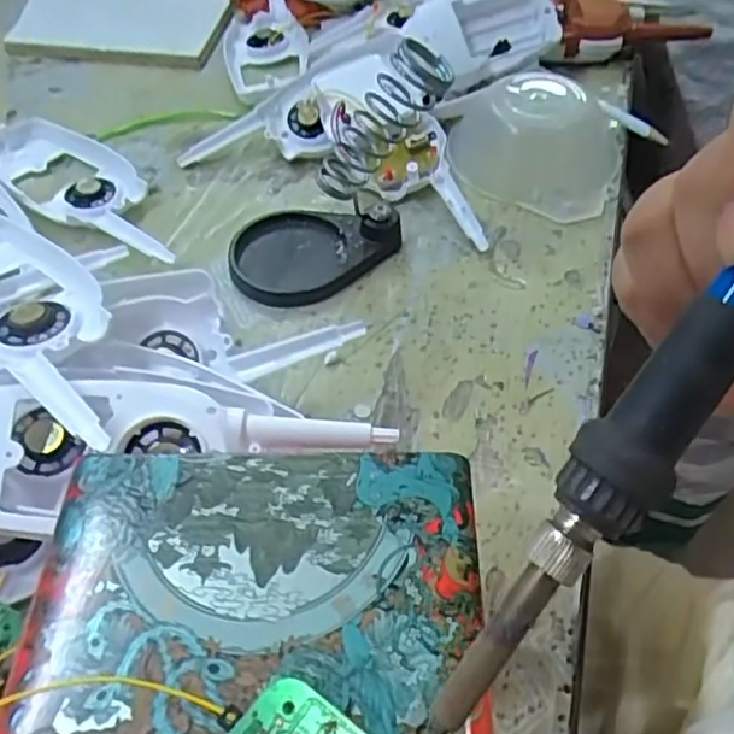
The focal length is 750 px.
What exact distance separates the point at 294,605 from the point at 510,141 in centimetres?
33.4

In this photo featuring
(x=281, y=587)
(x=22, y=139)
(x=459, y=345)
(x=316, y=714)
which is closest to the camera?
(x=316, y=714)

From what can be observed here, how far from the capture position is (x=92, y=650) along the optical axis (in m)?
0.192

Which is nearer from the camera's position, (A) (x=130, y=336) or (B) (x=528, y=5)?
(A) (x=130, y=336)

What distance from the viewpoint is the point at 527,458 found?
0.331 metres

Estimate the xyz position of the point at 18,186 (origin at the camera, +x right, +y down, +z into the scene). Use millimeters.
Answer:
(-211, -110, 470)

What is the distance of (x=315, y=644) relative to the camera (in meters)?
0.191

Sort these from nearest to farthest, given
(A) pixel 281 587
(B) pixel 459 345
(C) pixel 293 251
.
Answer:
1. (A) pixel 281 587
2. (B) pixel 459 345
3. (C) pixel 293 251

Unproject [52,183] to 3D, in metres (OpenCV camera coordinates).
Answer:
(-0.195, -0.114, 0.479)

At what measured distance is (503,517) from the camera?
31.3cm

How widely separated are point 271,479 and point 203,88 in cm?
39.4

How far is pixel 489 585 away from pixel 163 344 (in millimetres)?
171

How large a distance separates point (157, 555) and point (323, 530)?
45 millimetres

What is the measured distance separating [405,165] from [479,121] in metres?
0.072

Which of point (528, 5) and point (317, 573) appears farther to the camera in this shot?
point (528, 5)

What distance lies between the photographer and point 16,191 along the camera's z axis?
462 mm

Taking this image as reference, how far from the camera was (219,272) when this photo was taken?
0.416 meters

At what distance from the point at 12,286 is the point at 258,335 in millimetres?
114

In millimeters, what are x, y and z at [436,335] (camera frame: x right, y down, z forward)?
(36, -16, 381)

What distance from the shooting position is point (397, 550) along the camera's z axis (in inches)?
8.09

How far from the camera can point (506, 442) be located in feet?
1.103

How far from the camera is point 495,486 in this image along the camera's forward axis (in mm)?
321

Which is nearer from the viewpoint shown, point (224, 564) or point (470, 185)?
point (224, 564)
